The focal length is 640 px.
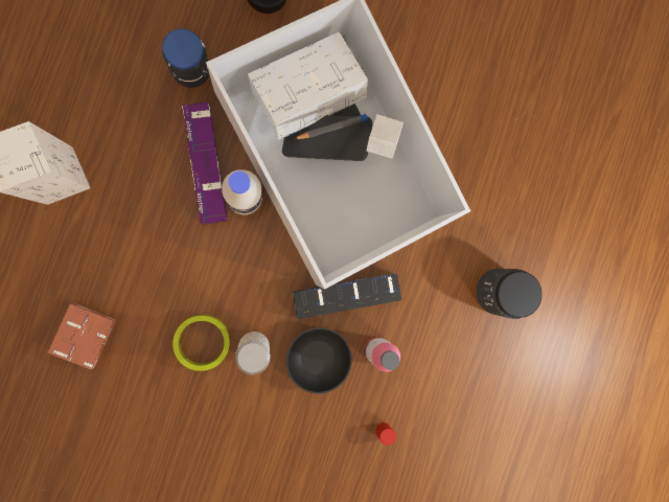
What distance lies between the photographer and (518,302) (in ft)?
3.51

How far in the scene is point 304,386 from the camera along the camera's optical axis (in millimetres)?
1114

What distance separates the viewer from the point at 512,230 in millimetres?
1186

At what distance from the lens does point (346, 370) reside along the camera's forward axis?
1.12m

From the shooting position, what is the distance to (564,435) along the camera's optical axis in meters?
1.19

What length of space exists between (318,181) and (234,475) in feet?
1.75

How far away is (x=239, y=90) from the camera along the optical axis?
1.13m

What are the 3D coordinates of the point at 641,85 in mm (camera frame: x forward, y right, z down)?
(1218, 594, -321)

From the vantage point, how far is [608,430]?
120.1cm

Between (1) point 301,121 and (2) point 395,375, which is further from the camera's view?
(2) point 395,375

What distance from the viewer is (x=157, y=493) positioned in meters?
1.11

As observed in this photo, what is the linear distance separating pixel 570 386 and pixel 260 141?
730 millimetres

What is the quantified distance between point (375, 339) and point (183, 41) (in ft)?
1.92

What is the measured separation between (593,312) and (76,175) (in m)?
0.95

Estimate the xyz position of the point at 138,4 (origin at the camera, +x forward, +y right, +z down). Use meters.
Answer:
(1.120, -0.335, -0.422)

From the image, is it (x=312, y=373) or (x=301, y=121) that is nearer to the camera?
(x=301, y=121)

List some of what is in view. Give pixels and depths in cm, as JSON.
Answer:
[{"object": "can", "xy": [253, 354], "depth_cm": 100.0}, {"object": "bottle", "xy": [383, 354], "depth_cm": 104.2}, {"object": "box", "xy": [32, 164], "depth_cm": 90.0}]
